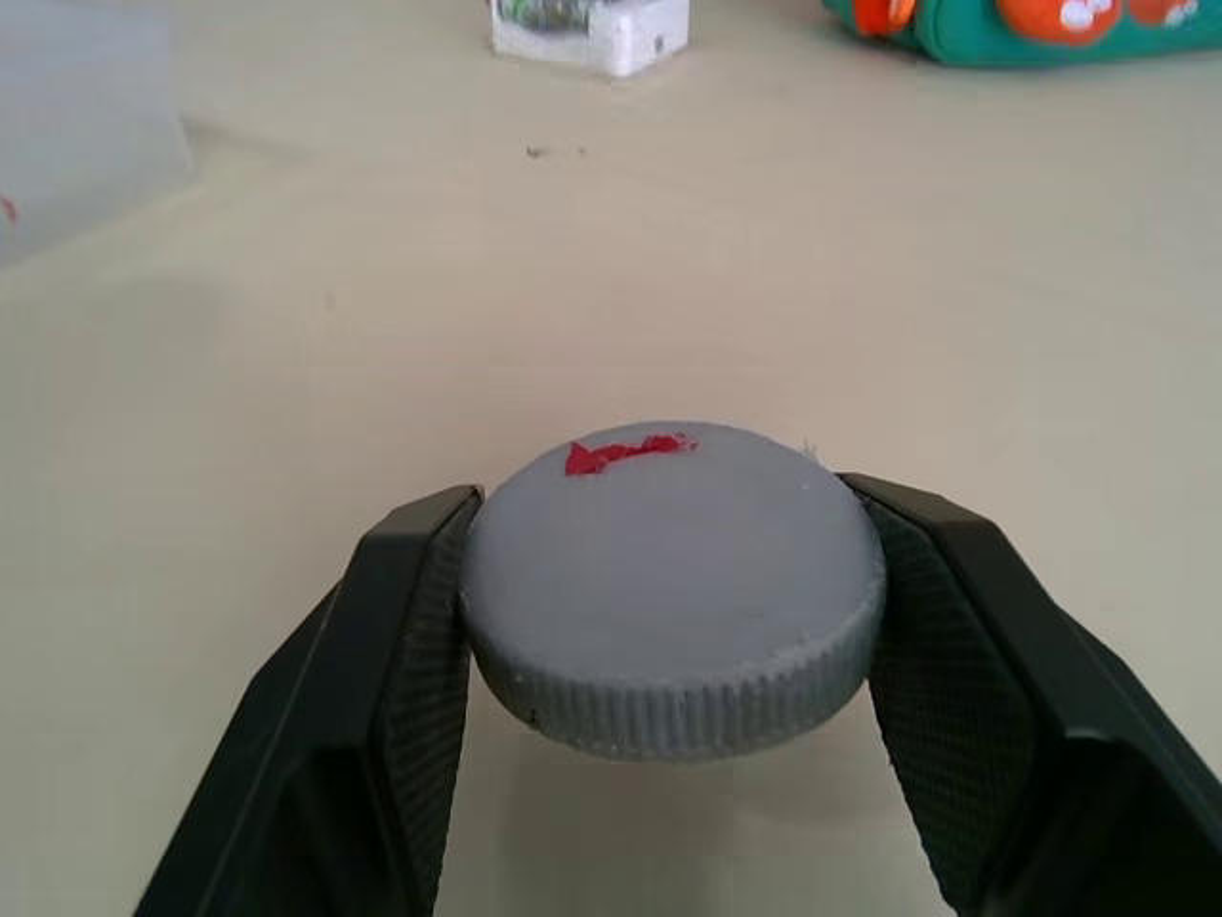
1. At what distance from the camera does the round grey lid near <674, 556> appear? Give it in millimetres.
79 mm
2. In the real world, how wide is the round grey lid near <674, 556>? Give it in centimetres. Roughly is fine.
4 cm
